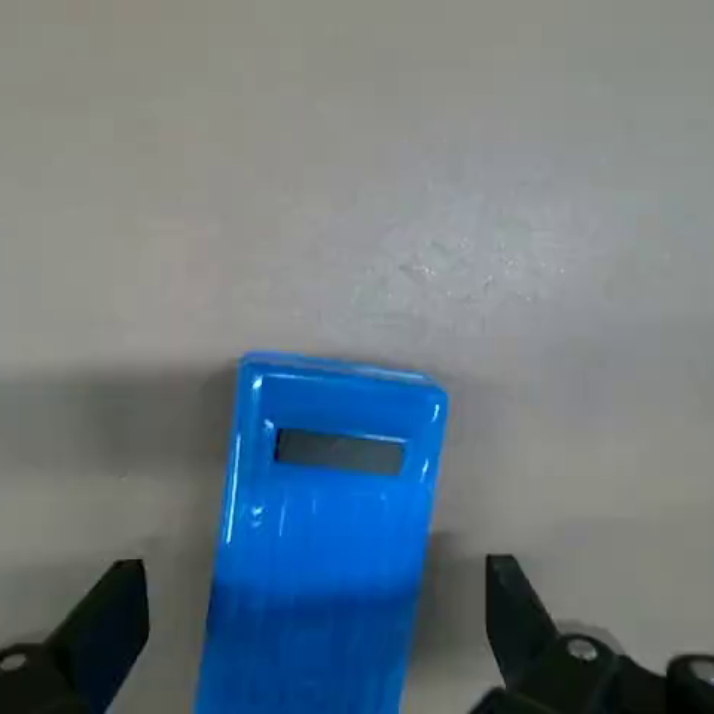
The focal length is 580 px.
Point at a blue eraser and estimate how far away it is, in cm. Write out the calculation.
Position in the image: (336, 442)
Edge pixels: (220, 530), (422, 557)
Size in pixels = √((422 − 220)² + (557 − 530)²) = 204 px
Physical size ≈ 4.9 cm
Distance from the camera = focal length × physical size / size in pixels = 580 × 4.9 / 204 = 13.9 cm
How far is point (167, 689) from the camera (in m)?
0.172
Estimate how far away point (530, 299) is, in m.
0.171
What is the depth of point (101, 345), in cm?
16.7
